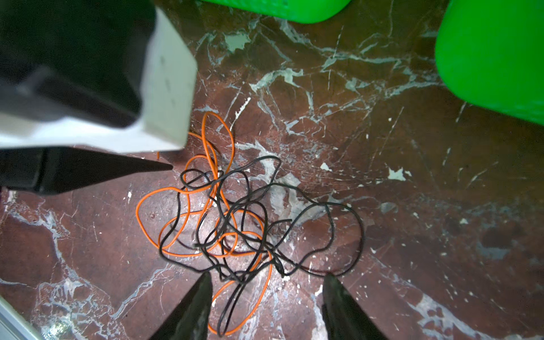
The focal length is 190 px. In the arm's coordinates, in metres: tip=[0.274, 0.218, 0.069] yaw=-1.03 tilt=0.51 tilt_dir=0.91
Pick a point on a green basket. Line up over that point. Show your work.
Green basket: at (301, 11)
Where the gripper would land: (277, 238)
Error right in the picture ≈ 0.020 m
Error up in the picture ≈ 0.146 m
Picture right, in the arm's axes = (cos(yaw), sin(yaw)) = (cos(-1.03), sin(-1.03)) = (0.515, -0.857)
Picture up, in the arm's axes = (-sin(yaw), cos(yaw)) = (0.857, 0.515)
Move = error right × picture right + error up × picture up = 0.020 × (0.515, -0.857) + 0.146 × (0.857, 0.515) = (0.135, 0.058) m
New position = tip + move = (0.274, 0.218) + (0.135, 0.058) = (0.409, 0.276) m
Length of the move = √(0.135² + 0.058²) = 0.147 m
Lined up before the move (within 0.02 m)? 0.147 ≥ 0.02, so no
